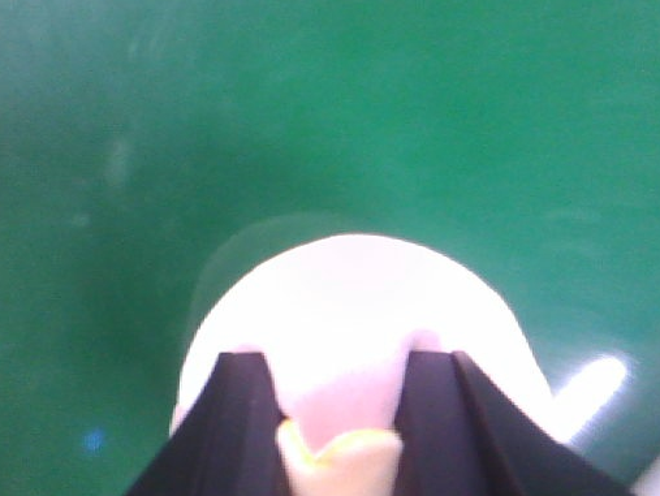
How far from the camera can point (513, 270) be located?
0.231m

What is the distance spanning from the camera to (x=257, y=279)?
132 millimetres

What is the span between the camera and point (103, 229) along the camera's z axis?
217 millimetres

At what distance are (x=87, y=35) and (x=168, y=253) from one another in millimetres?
78

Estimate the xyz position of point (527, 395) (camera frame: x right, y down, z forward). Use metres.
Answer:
(0.044, 0.033, 0.144)

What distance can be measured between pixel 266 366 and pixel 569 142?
173 mm

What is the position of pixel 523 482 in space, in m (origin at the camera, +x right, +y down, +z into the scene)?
(0.022, 0.027, 0.075)

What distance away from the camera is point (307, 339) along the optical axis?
0.409ft

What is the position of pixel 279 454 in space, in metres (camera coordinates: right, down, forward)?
(-0.007, 0.029, 0.091)

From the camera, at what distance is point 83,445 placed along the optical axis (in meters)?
0.215

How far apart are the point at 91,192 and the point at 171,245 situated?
3.1 centimetres

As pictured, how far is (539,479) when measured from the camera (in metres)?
0.075

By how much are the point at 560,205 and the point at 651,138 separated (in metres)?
0.045

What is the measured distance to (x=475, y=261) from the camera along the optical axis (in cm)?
22.9

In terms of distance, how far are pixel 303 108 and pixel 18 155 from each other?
0.314ft

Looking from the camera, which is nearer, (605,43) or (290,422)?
(290,422)

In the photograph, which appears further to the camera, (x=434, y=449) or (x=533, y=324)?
(x=533, y=324)

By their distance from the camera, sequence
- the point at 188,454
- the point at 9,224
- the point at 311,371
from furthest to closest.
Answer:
the point at 9,224 → the point at 311,371 → the point at 188,454

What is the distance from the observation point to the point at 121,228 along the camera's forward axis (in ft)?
0.715

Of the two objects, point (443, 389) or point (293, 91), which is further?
point (293, 91)

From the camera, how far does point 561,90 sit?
9.32 inches

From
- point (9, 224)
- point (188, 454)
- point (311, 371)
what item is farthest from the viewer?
point (9, 224)

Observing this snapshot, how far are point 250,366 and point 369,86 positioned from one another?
14.8cm
